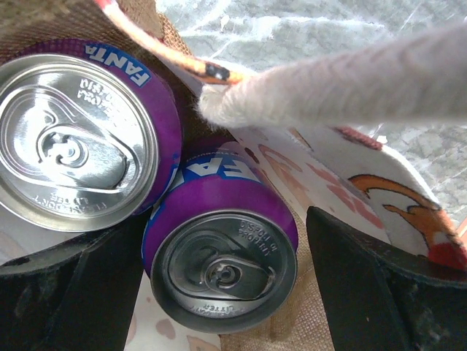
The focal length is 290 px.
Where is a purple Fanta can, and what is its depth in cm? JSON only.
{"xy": [221, 239], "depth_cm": 10.0}
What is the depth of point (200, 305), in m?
0.11
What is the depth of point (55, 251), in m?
0.09
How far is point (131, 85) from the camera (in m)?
0.09
